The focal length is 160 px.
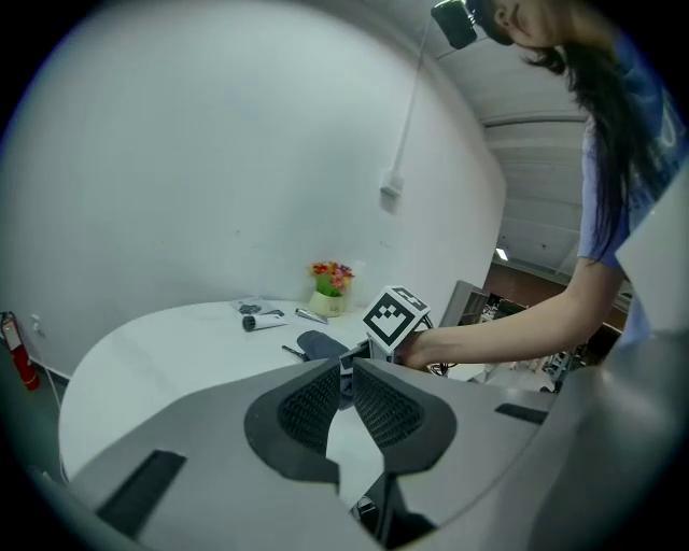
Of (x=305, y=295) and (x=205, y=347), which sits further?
(x=305, y=295)

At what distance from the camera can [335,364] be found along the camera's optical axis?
0.320 feet

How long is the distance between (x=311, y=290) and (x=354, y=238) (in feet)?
0.900

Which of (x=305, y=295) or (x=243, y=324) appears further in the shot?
(x=305, y=295)

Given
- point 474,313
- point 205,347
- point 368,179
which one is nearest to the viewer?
point 205,347

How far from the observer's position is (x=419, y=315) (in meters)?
0.186

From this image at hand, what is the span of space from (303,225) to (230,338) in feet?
1.362

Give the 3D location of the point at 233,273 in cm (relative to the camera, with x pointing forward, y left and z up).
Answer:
(47.9, 37.4, 1.5)

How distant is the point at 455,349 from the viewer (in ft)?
0.582

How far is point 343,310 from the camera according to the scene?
2.149 ft

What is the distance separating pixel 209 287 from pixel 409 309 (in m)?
0.592

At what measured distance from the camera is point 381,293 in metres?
0.217

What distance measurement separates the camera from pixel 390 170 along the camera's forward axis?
23.94 inches

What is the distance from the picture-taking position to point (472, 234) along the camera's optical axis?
1169 mm

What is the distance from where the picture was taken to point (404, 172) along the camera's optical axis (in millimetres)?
675

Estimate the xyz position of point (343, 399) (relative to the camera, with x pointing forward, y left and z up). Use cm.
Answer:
(25.2, 0.3, -21.8)

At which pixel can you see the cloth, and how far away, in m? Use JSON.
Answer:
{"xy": [319, 344], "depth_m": 0.295}

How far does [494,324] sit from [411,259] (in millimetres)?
743
